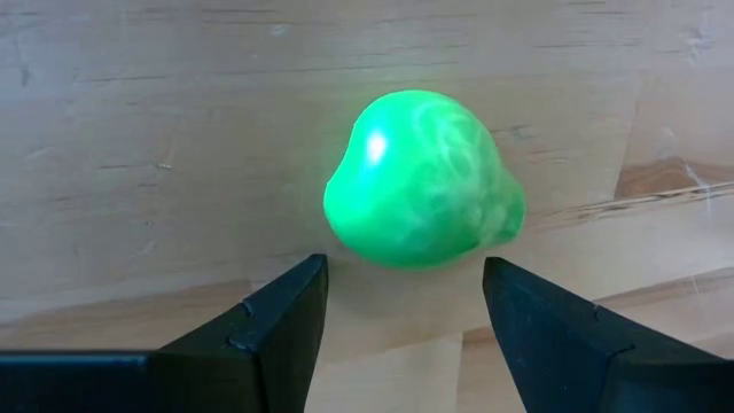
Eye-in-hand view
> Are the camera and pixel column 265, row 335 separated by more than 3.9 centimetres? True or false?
True.
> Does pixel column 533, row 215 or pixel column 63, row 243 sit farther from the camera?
Pixel column 533, row 215.
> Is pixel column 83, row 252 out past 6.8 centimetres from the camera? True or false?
True.
